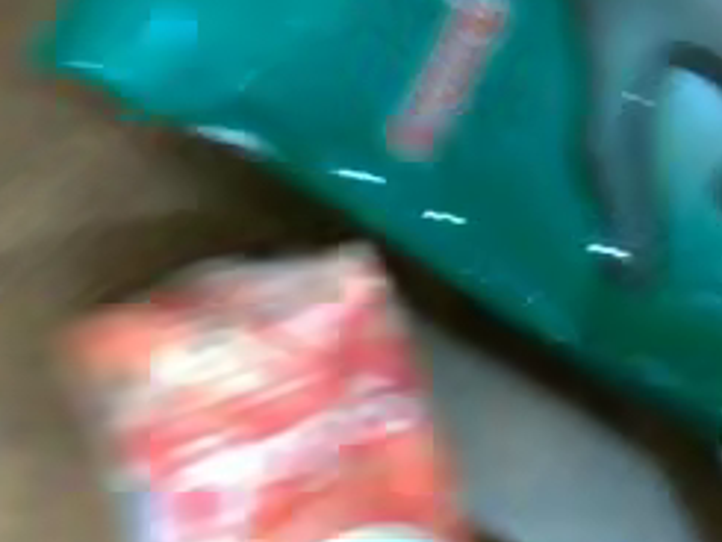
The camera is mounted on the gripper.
<question>What's the z-distance of point (714, 307) from the camera in centimetres? Round it.</question>
<answer>20</answer>
<question>What's the z-distance of point (605, 181) from the camera in centimetres? Round it.</question>
<answer>19</answer>
<question>What's the z-distance of point (216, 331) from the camera in centimetres? Round it.</question>
<answer>16</answer>
<question>What's the z-distance of point (92, 216) from the camera in centimetres? Round it.</question>
<answer>18</answer>
<question>What's the z-distance of point (596, 60) from the camera in centimetres? Round it.</question>
<answer>19</answer>
<question>What's the z-distance of point (172, 396) from the camera in centimetres? Round it.</question>
<answer>15</answer>
<question>Need depth of point (414, 307) from the camera. Measure in centimetres. Round it.</question>
<answer>20</answer>
<question>Quick check: how far is point (414, 307) from point (216, 331) in centimetres? Round it.</question>
<answer>6</answer>
